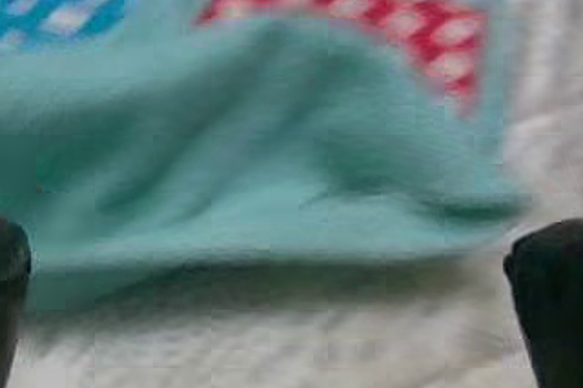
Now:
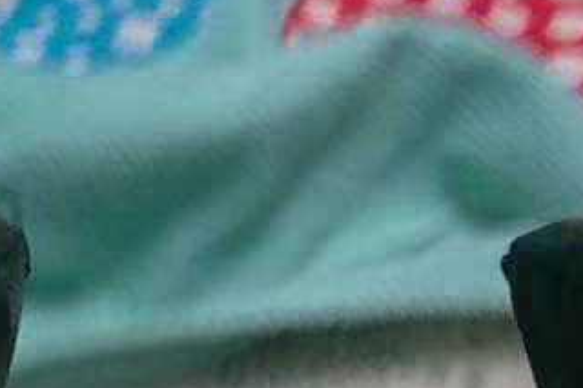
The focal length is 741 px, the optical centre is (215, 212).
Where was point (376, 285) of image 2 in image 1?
[248, 233]
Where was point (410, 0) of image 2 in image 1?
[316, 2]
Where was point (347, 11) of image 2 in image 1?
[257, 9]
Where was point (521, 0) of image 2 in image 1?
[416, 8]
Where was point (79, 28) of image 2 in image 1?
[11, 11]
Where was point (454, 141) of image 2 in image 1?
[327, 117]
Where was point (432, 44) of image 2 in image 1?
[309, 33]
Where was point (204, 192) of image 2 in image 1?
[103, 148]
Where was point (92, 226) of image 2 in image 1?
[3, 174]
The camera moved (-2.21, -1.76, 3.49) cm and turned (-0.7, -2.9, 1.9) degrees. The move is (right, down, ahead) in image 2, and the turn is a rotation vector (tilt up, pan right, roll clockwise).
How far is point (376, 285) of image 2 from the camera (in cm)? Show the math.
Match in image 1: (248, 233)
Lens distortion: small
With the camera's turn undone = (248, 233) rotated by (0.7, 2.9, -1.9) degrees = (286, 222)
Disparity in x = 286 - 376 = -90 px
Pixels from centre = 286 - 215 = 71 px
Depth = (focal length * move right - pixels from centre * move ahead) / disparity = (741 * (-2.21) - 71 * 3.49) / (-90) = (-1637.61 - 247.79) / (-90) = -1885.4 / (-90) = 20.9 cm
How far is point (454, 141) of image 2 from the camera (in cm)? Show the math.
Match in image 1: (327, 117)
Lens distortion: small
With the camera's turn undone = (327, 117) rotated by (0.7, 2.9, -1.9) degrees = (362, 103)
Disparity in x = 362 - 454 = -92 px
Pixels from centre = 362 - 215 = 147 px
Depth = (focal length * move right - pixels from centre * move ahead) / disparity = (741 * (-2.21) - 147 * 3.49) / (-92) = (-1637.61 - 513.03) / (-92) = -2150.64 / (-92) = 23.4 cm
